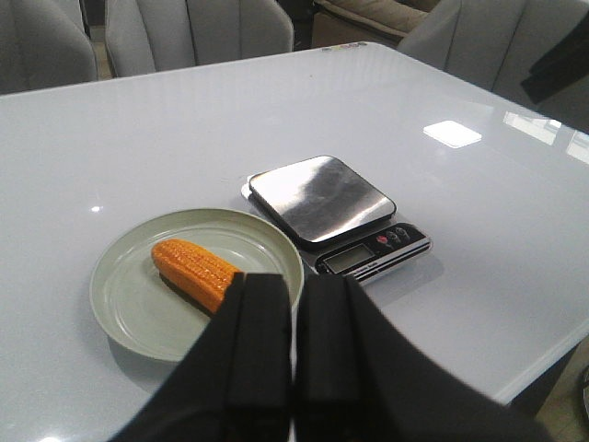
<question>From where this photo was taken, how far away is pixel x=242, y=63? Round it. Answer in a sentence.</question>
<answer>In this image, the depth of pixel x=242, y=63 is roughly 98 cm.</answer>
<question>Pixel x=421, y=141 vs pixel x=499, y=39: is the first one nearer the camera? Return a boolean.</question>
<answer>True</answer>
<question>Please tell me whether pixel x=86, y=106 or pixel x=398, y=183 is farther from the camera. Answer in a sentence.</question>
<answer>Of pixel x=86, y=106 and pixel x=398, y=183, the more distant from the viewpoint is pixel x=86, y=106.</answer>
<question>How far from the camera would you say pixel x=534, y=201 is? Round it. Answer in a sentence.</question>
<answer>The range from the camera to pixel x=534, y=201 is 63 cm.</answer>
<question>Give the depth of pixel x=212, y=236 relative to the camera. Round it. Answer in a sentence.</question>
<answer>The range from the camera to pixel x=212, y=236 is 50 cm.</answer>
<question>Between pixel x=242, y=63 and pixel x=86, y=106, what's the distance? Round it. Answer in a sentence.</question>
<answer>The Euclidean distance from pixel x=242, y=63 to pixel x=86, y=106 measures 35 cm.</answer>
